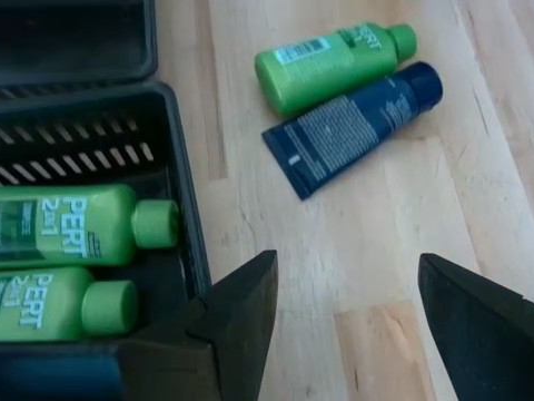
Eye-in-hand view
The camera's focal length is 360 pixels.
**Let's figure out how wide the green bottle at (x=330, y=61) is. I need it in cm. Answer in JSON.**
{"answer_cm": 3.4}

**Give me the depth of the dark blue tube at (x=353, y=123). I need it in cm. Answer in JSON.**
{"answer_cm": 20.6}

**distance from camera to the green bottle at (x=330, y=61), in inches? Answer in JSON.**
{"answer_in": 8.0}

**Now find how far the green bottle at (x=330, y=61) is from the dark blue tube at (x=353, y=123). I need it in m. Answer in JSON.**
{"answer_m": 0.036}

